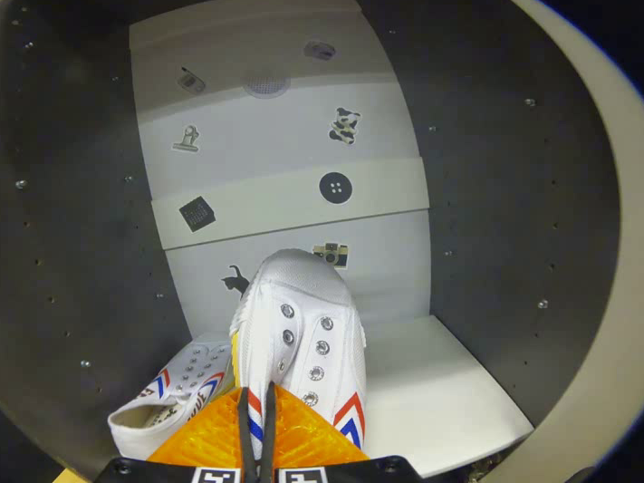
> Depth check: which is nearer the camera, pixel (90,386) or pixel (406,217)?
Pixel (90,386)
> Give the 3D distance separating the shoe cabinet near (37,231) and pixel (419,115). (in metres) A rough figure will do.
0.40 meters
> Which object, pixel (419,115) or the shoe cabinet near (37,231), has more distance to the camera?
Pixel (419,115)
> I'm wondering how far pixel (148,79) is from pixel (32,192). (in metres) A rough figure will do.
0.28 meters
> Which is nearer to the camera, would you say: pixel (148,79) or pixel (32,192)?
Pixel (32,192)
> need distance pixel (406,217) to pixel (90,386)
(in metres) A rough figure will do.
0.39 meters
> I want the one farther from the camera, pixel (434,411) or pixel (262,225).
Pixel (262,225)
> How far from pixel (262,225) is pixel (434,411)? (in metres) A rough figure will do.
0.29 meters
